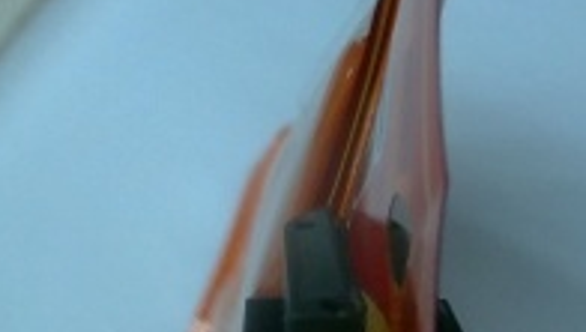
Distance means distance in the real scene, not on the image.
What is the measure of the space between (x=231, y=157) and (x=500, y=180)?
0.123m

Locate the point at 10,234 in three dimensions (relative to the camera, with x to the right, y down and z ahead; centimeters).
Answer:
(-14.4, 3.5, 32.4)

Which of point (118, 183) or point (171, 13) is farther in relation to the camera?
point (171, 13)

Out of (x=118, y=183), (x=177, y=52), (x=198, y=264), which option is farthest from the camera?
(x=177, y=52)

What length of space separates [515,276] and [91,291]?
0.188m

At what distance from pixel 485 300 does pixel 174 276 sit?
5.32 inches

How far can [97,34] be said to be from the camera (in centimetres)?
37.4

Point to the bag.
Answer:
(390, 174)

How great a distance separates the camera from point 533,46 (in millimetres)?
304

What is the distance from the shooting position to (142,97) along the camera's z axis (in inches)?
13.57

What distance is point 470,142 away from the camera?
28.9 cm

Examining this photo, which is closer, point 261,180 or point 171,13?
point 261,180

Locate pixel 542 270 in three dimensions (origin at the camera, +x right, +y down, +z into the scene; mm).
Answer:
(98, 42, 255)

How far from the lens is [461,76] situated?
30.6cm

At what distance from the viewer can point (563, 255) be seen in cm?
25.6

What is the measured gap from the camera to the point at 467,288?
25.9 centimetres

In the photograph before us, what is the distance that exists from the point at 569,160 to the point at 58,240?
0.238m

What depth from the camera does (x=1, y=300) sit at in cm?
30.8
